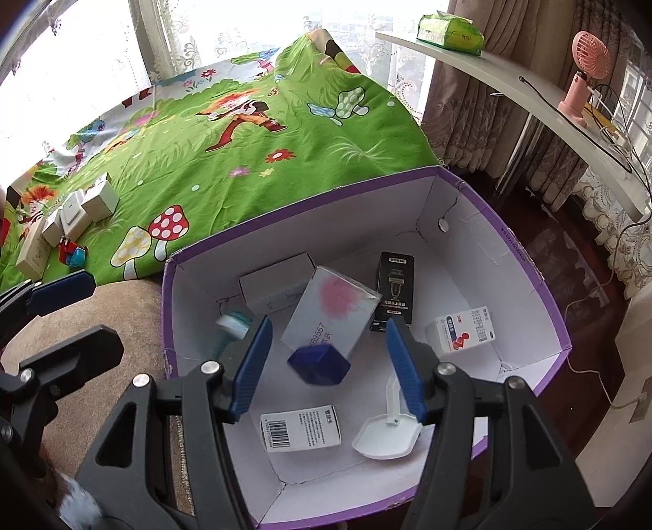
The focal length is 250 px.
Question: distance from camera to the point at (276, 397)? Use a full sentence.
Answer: The distance from the camera to the point at (276, 397) is 22.3 centimeters.

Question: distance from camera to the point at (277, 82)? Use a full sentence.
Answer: The distance from the camera to the point at (277, 82) is 38.5 centimeters.

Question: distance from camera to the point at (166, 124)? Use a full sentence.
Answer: The distance from the camera to the point at (166, 124) is 39.1 centimeters.

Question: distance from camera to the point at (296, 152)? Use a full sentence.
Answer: The distance from the camera to the point at (296, 152) is 28.0 centimeters.

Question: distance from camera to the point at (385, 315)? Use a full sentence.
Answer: The distance from the camera to the point at (385, 315) is 23.7 centimeters.

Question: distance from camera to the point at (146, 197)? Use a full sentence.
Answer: The distance from the camera to the point at (146, 197) is 25.7 centimeters.

